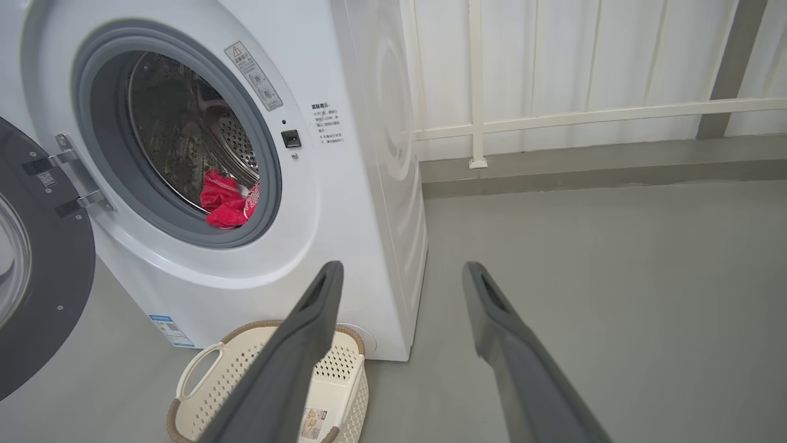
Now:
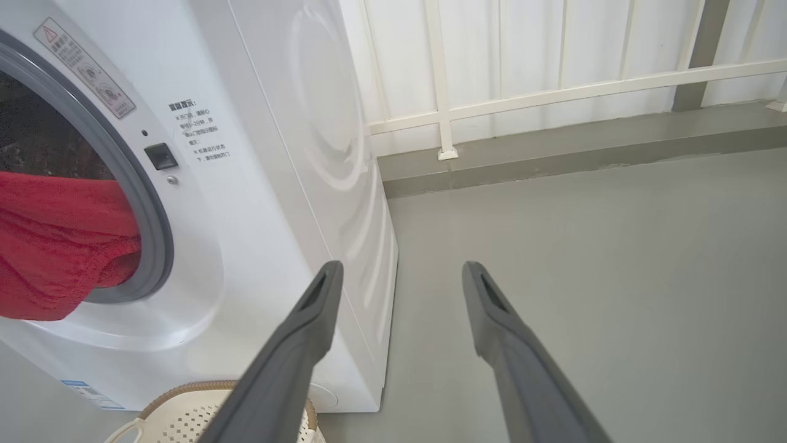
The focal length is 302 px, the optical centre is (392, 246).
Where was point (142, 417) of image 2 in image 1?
[224, 342]
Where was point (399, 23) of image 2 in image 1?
[445, 45]
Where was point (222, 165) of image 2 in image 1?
[336, 147]
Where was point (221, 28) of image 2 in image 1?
[351, 60]
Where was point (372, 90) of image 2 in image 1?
[415, 101]
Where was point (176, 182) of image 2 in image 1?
[296, 157]
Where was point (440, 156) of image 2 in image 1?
[471, 165]
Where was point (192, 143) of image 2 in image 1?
[320, 131]
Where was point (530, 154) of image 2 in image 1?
[555, 169]
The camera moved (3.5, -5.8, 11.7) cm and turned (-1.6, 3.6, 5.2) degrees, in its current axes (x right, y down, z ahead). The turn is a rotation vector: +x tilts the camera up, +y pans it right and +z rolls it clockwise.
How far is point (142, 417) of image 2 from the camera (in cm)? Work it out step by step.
In image 1: (224, 342)
Lens distortion: too large to triangulate
Estimated depth ≈ 43.2 cm
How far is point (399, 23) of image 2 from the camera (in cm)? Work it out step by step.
In image 1: (445, 45)
Lens distortion: small
Corrected for the turn = (445, 45) rotated by (1.6, -3.6, -5.2) degrees = (408, 31)
Shift in x = 408 - 399 = 9 px, too small to triangulate
Estimated depth ≈ 99.3 cm
